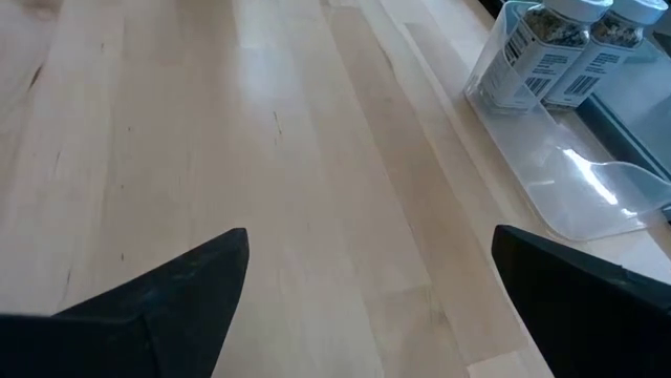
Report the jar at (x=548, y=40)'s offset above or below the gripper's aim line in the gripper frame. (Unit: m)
up 0.072 m
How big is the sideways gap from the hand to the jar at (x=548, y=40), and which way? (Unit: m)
right 0.152 m
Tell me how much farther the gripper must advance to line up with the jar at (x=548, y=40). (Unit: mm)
approximately 187 mm
